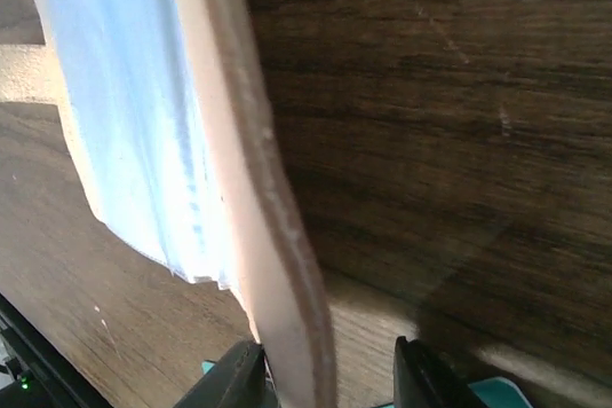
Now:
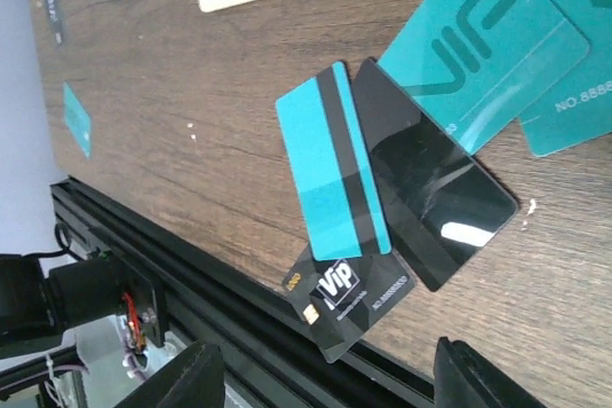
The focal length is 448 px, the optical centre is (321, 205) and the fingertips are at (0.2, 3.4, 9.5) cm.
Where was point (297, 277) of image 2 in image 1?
out of view
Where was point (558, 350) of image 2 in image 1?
out of view
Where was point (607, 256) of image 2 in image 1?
out of view
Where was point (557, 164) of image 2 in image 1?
out of view
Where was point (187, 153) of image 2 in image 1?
[98, 332]
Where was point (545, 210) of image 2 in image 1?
out of view
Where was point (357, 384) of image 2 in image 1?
out of view
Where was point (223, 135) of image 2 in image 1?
[141, 347]
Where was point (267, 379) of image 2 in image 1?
out of view
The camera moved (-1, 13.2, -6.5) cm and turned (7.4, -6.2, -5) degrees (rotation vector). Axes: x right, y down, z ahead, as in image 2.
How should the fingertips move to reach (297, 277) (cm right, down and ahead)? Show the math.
Match in image 1: out of view, so can't triangulate
Depth by eye: about 24.9 cm
Right of the camera = (x - centre x) * depth / focal length = (297 - 321) * 24.9 / 448 = -1.3 cm
Down from the camera = (y - centre y) * depth / focal length = (277 - 205) * 24.9 / 448 = 4.0 cm
From the fingertips = (right, down, depth) - fingertips = (-1.3, 4.0, 24.9) - (0.2, 3.4, 9.5) = (-1.5, 0.6, 15.4) cm
Between the fingers? no
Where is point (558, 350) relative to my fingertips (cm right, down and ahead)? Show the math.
Match in image 1: out of view, so can't triangulate
Depth by eye: about 14.8 cm
Right of the camera = (x - centre x) * depth / focal length = (558 - 321) * 14.8 / 448 = 7.8 cm
Down from the camera = (y - centre y) * depth / focal length = (350 - 205) * 14.8 / 448 = 4.8 cm
From the fingertips = (right, down, depth) - fingertips = (7.8, 4.8, 14.8) - (0.2, 3.4, 9.5) = (7.6, 1.4, 5.3) cm
Between the fingers? no
